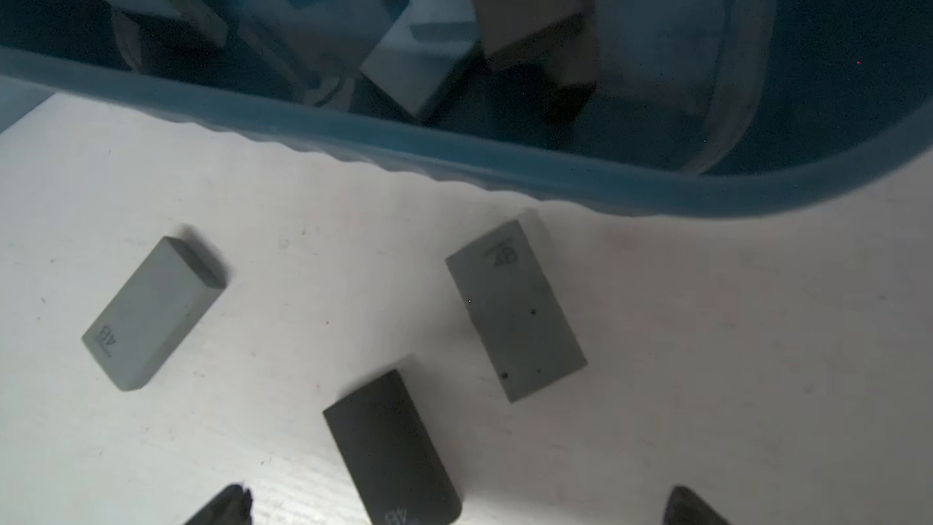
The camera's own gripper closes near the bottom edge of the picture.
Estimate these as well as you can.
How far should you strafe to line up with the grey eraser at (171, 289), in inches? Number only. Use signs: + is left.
+3.7
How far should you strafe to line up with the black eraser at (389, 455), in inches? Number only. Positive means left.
+0.7
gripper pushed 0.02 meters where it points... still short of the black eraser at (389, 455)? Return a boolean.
true
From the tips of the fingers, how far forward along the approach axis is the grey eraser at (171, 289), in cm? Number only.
6.5
